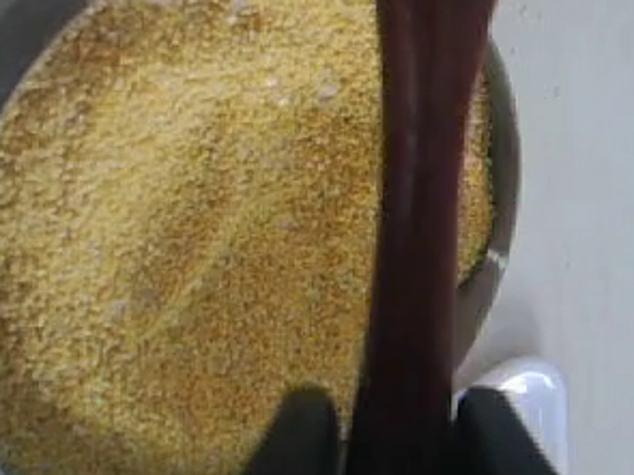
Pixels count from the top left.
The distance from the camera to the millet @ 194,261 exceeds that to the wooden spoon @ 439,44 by 0.152 m.
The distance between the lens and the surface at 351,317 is 0.278 m.
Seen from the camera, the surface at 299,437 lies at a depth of 0.103 m.
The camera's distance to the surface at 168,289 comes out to 0.249 m.
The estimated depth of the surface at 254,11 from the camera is 0.226 m.
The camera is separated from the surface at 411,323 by 0.103 m.
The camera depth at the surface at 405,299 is 0.104 m.
